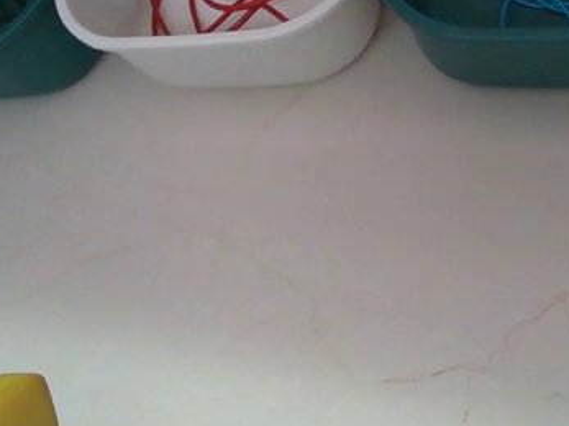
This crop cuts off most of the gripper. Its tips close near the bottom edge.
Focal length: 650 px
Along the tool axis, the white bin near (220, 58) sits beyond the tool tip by 0.22 m.
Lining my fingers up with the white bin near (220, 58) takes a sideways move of 0.07 m to the left.
